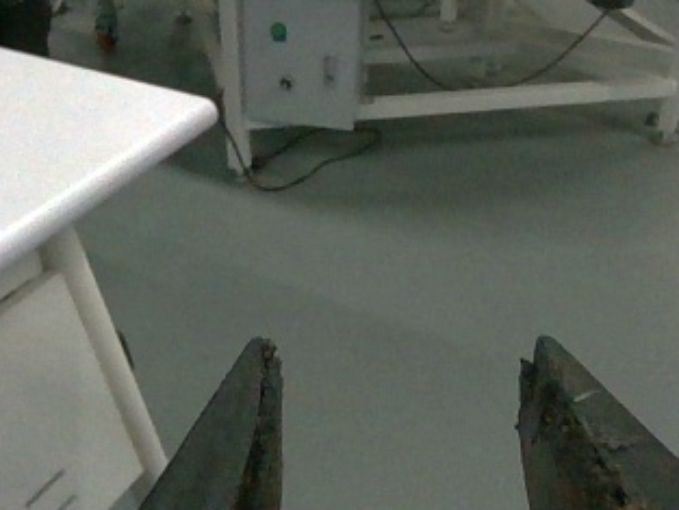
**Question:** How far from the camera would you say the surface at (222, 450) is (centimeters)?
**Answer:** 8.1 centimeters

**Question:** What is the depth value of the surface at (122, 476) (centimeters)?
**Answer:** 92.3 centimeters

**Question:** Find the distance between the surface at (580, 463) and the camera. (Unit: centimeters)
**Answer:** 8.8 centimeters

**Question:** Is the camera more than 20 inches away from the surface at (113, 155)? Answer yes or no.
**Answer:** yes

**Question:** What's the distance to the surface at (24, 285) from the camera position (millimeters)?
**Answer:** 793 millimeters

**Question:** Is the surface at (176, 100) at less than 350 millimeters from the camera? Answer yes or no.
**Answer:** no

